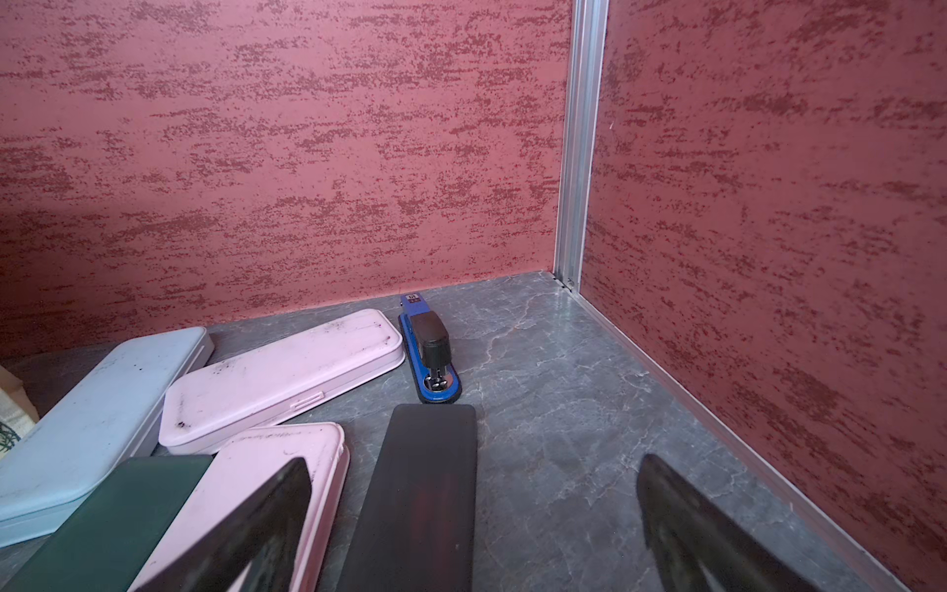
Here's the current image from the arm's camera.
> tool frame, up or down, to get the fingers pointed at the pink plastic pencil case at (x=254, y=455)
down
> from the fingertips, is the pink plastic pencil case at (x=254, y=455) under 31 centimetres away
yes
